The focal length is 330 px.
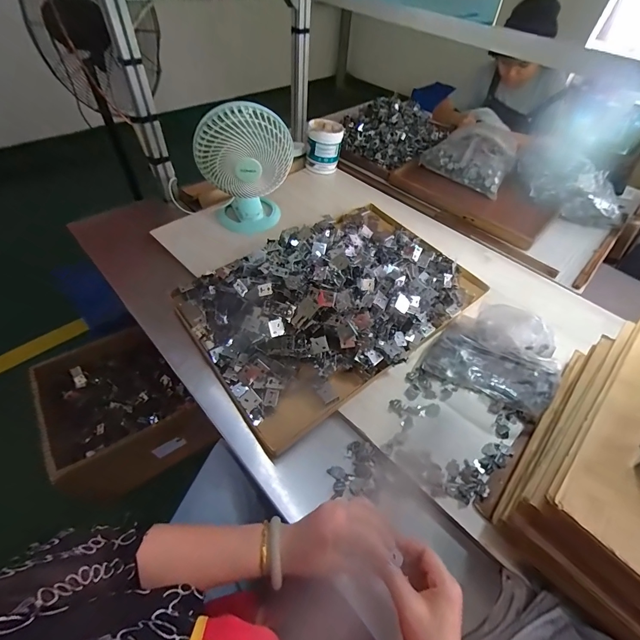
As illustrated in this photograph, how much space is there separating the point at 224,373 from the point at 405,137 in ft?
3.614

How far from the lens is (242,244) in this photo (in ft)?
3.062

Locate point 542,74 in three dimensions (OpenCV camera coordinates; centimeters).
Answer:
(91.9, -101.5, 135.4)

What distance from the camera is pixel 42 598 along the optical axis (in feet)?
0.644

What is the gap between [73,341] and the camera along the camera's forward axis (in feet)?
5.082

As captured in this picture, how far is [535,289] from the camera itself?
0.819 m

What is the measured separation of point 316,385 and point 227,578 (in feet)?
1.001

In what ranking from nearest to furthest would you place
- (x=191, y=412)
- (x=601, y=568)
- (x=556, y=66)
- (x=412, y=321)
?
(x=601, y=568)
(x=412, y=321)
(x=191, y=412)
(x=556, y=66)

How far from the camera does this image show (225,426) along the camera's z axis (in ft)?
1.942

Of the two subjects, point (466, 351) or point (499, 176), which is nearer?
point (466, 351)

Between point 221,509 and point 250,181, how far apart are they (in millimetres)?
693

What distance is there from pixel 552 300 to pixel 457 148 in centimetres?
69.1

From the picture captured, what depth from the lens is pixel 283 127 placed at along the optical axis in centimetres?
73.2

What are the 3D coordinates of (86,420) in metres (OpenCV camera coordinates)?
(-0.805, 0.348, 1.129)

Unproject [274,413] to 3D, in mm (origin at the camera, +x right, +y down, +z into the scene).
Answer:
(-83, 170, 595)

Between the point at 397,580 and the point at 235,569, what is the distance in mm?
182

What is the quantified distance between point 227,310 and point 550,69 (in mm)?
1641

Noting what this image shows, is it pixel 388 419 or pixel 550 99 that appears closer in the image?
pixel 388 419

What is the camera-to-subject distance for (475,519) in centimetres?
52.6

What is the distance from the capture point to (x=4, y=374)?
4.680ft

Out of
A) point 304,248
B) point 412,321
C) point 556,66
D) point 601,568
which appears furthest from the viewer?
point 556,66

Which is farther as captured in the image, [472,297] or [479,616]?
[472,297]

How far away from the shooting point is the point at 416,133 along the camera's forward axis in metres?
1.214
